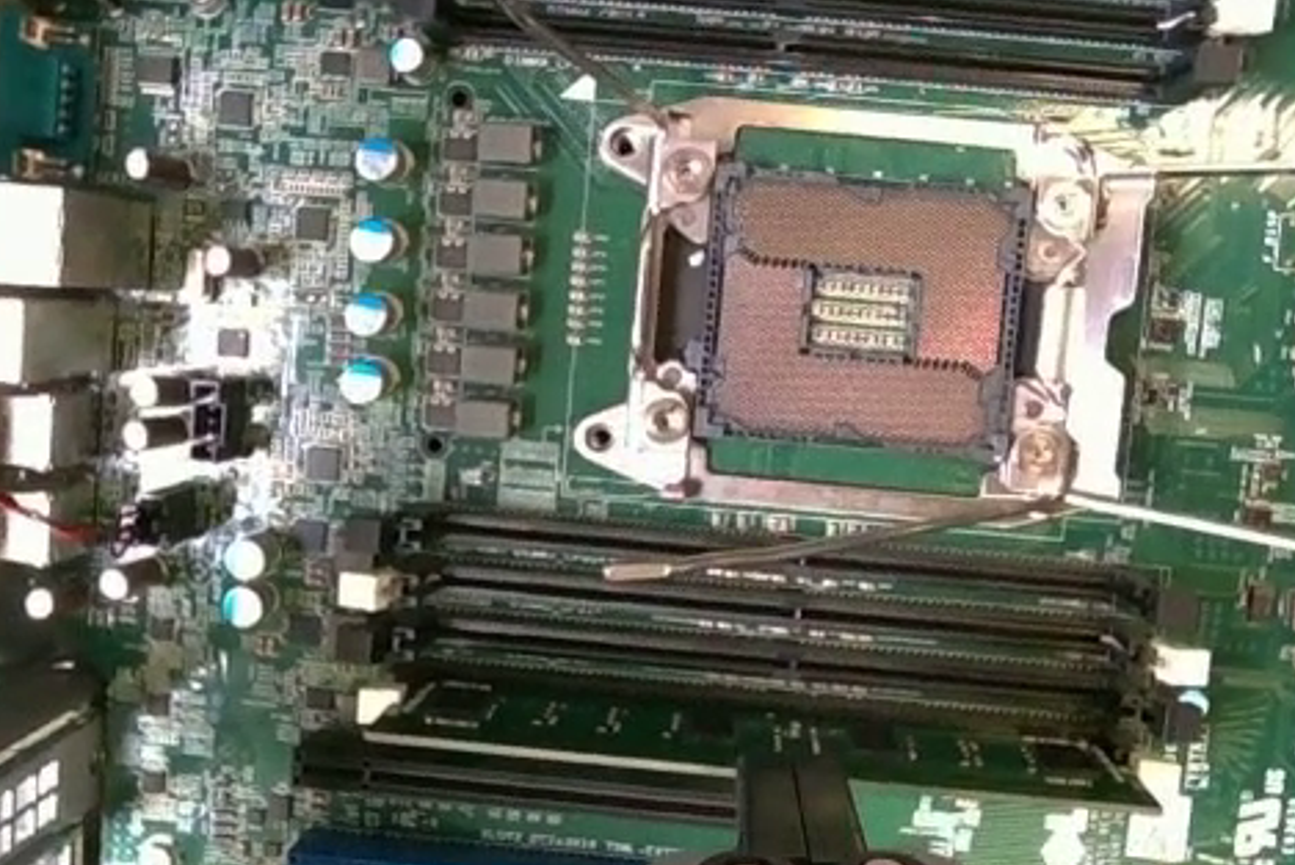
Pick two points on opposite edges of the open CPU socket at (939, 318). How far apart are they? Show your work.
Actual size ~ 8.5 cm
Endpoints: (640, 294), (1105, 332)
Size in the image = sqrt((1105 - 640)**2 + (332 - 294)**2) = 467 px
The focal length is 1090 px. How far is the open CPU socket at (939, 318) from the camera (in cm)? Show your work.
Depth = focal length * actual size / size in the image = 1090 * 8.5 / 467 = 19.8 cm
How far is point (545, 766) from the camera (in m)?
0.208
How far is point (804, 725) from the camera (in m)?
0.202
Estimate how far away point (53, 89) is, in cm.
20.4
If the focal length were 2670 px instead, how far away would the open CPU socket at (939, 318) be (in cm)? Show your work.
Depth = focal length * actual size / size in the image = 2670 * 8.5 / 467 = 48.6 cm
